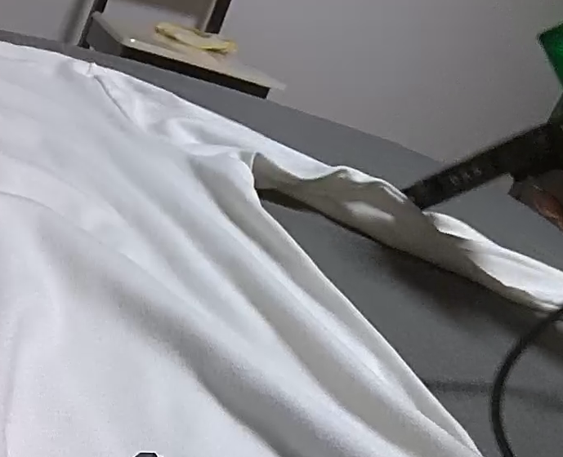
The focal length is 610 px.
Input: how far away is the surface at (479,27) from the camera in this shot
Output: 86.6 inches
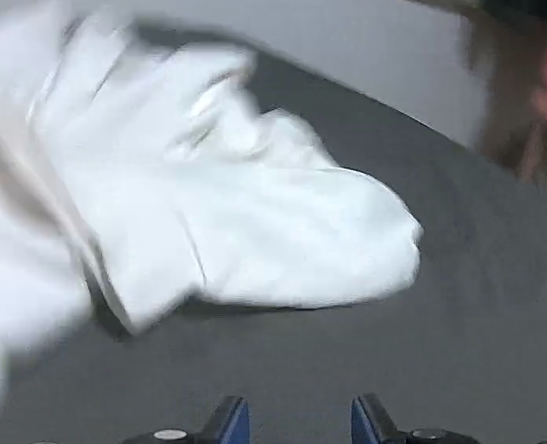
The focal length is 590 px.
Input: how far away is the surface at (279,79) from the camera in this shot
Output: 27.0 inches
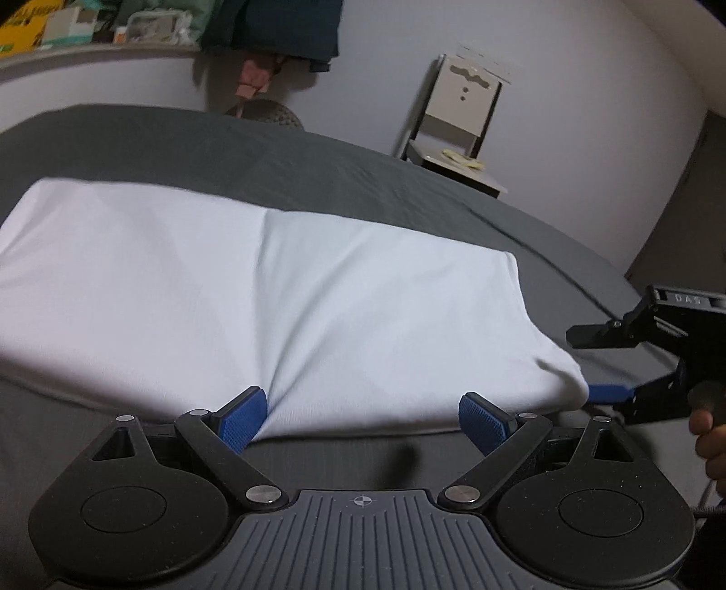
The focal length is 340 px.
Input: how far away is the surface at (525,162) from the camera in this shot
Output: 63.8 inches
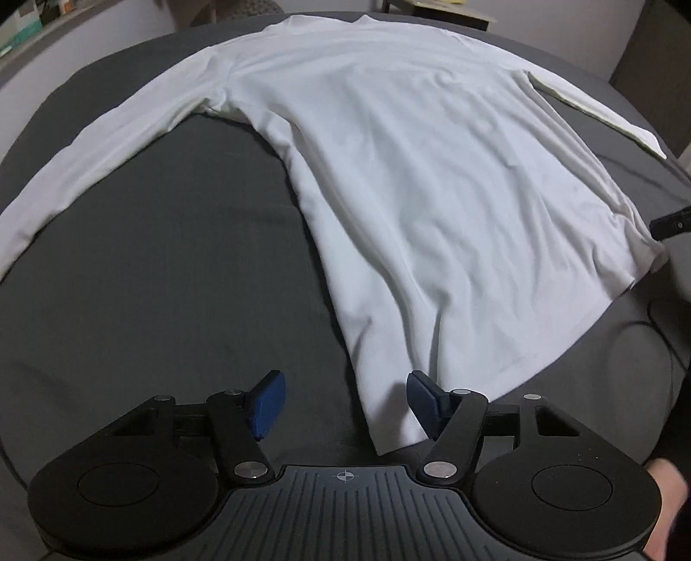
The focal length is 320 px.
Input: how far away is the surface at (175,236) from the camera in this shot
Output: 7.8 inches
